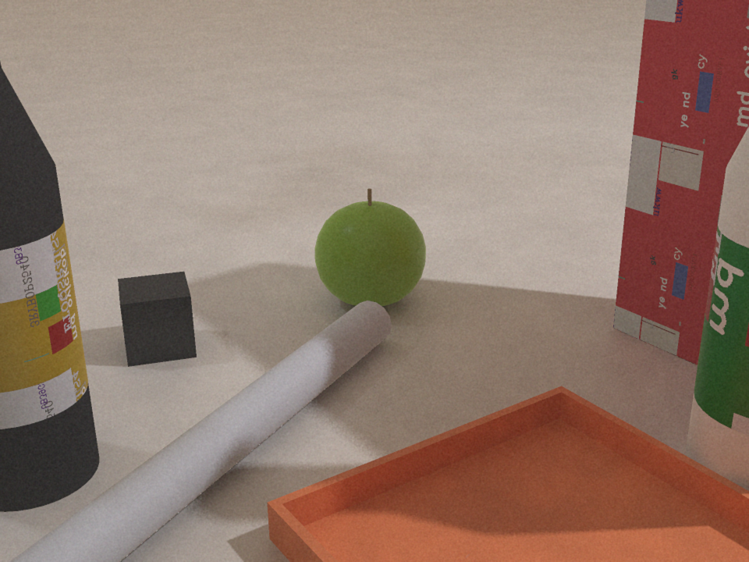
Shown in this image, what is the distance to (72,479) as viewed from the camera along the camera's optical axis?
15.42 inches

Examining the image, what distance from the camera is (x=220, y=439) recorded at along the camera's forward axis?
0.391m

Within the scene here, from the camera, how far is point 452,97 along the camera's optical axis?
115.8 cm

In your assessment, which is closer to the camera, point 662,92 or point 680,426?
point 680,426

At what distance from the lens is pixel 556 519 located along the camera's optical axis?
36.9cm

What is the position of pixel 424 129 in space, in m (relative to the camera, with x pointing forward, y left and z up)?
(0.997, -0.054, 0.165)

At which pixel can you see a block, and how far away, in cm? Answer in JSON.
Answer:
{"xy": [157, 318], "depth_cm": 49.4}

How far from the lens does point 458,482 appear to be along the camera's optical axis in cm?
39.3

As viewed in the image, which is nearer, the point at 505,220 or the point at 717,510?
the point at 717,510

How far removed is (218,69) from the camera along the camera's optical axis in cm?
136.5

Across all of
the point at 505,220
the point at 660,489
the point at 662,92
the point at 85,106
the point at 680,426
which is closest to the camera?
the point at 660,489

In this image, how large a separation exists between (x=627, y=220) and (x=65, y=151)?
62.5cm

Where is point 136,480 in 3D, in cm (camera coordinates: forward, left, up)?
(35.8, 9.3, -7.8)

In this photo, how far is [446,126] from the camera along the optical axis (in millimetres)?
1013

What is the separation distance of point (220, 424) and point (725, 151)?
0.275m

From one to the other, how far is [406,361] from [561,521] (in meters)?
0.155

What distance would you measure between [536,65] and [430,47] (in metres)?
0.238

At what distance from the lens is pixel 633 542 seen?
1.167ft
